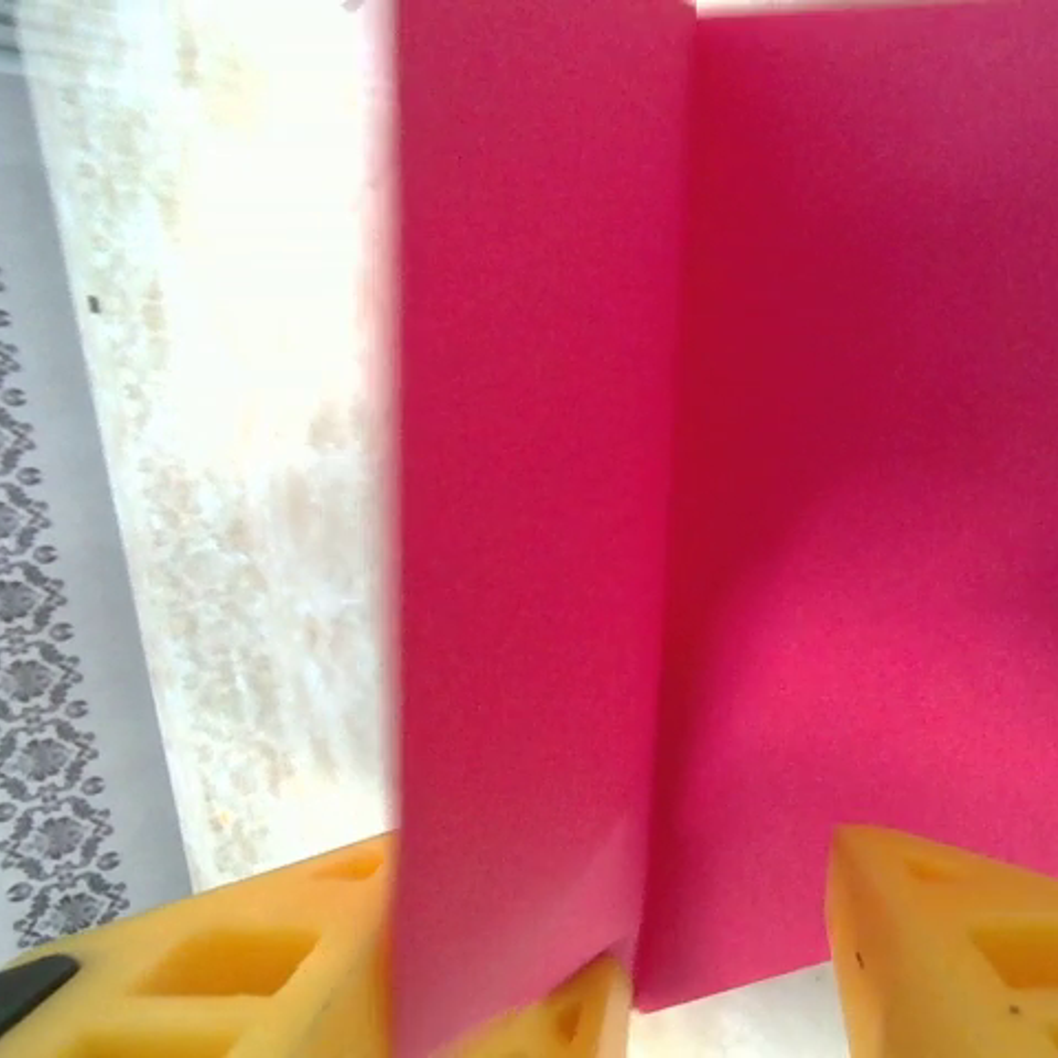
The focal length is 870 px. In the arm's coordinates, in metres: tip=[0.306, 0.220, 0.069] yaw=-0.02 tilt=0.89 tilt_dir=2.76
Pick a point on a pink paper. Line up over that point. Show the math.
Pink paper: at (1008, 552)
Spot straight below the gripper: (944, 723)
Gap right in the picture ≈ 0.016 m
Gap up in the picture ≈ 0.031 m
Picture right, in the arm's axes = (cos(yaw), sin(yaw)) = (cos(-0.02), sin(-0.02)) = (1.000, -0.020)
Picture up, in the arm's axes = (-sin(yaw), cos(yaw)) = (0.020, 1.000)
Move = gap right · picture right + gap up · picture up = 0.016 · (1.000, -0.020) + 0.031 · (0.020, 1.000) = (0.017, 0.031) m
Goal = tip + move = (0.306, 0.220) + (0.017, 0.031) = (0.323, 0.251) m
Distance to move = √(0.017² + 0.031²) = 0.035 m
Lined up before the move (within 0.02 m)? 0.035 ≥ 0.02, so no
